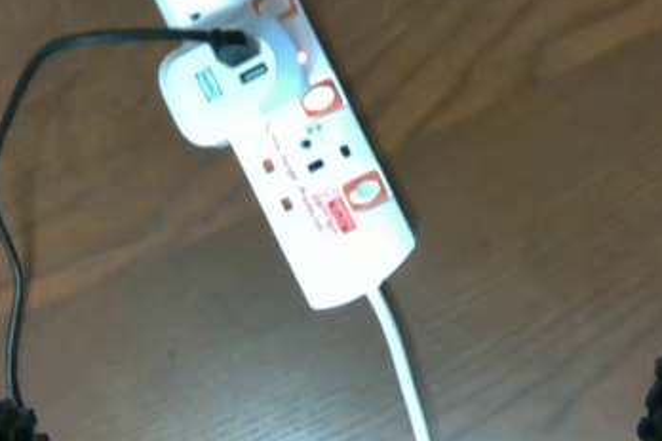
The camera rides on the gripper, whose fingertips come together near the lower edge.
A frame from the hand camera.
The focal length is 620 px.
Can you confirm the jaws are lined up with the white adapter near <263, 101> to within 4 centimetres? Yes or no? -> Yes.
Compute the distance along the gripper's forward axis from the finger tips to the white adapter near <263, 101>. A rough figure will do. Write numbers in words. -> Twenty-one centimetres.
